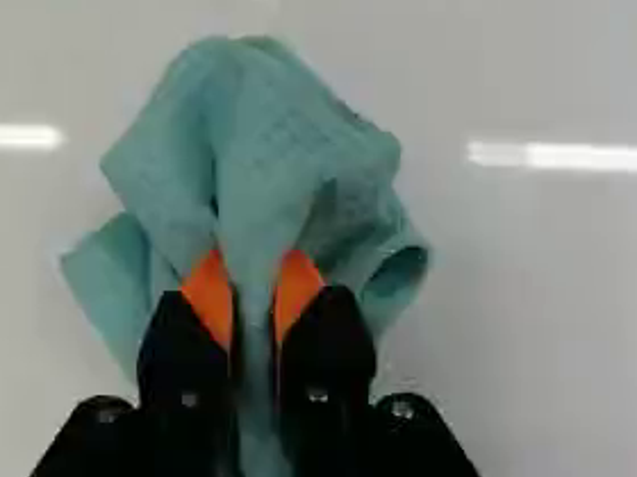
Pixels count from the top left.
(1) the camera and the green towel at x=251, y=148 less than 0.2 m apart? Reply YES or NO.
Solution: YES
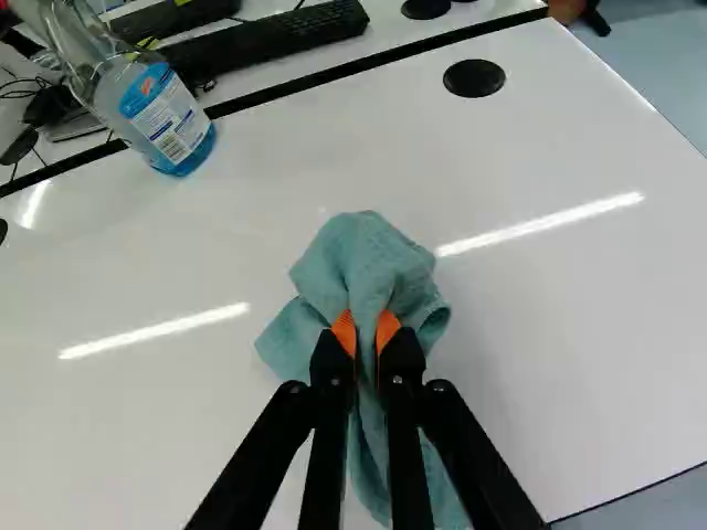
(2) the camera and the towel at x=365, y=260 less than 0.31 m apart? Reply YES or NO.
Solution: YES
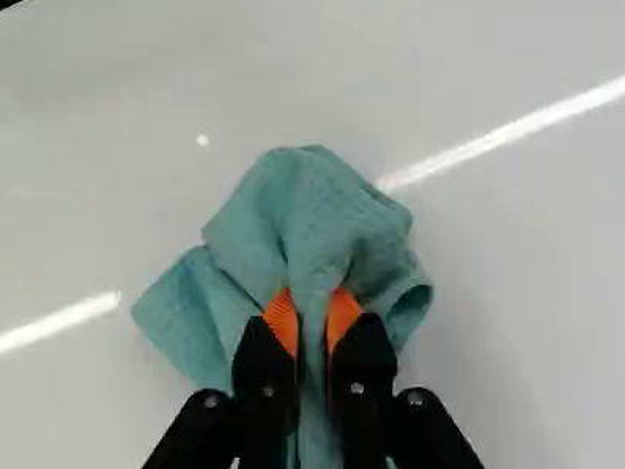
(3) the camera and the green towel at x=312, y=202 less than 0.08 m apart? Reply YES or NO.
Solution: NO
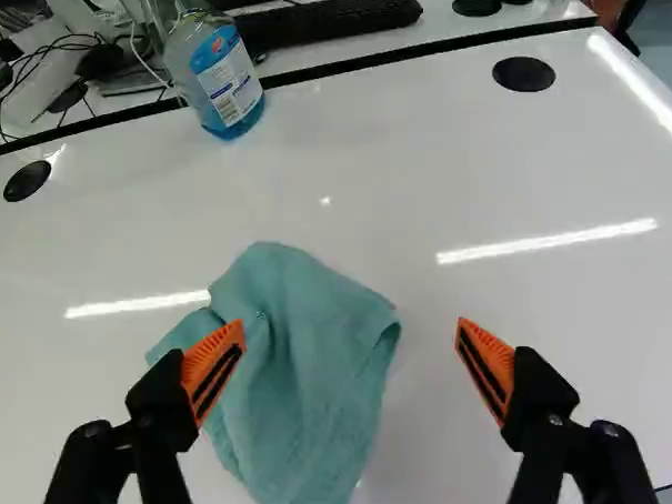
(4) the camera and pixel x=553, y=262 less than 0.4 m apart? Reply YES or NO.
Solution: YES
